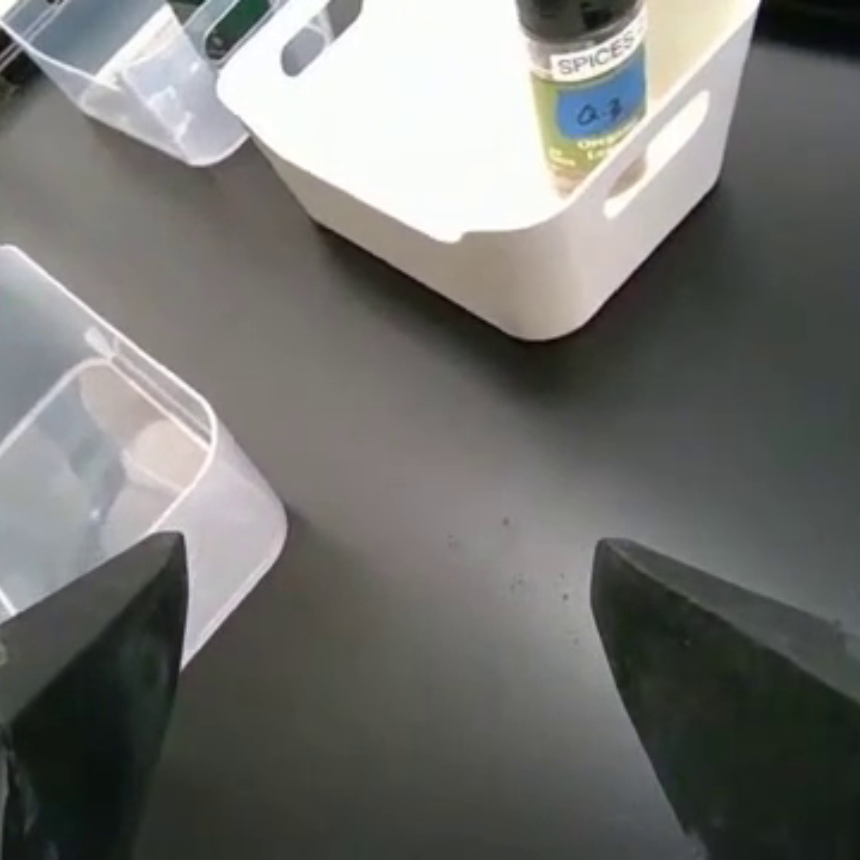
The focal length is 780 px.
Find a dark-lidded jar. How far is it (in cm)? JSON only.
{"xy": [591, 84], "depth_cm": 29.2}
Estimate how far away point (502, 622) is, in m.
0.282
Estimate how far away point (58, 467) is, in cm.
40.5
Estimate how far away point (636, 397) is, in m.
0.303
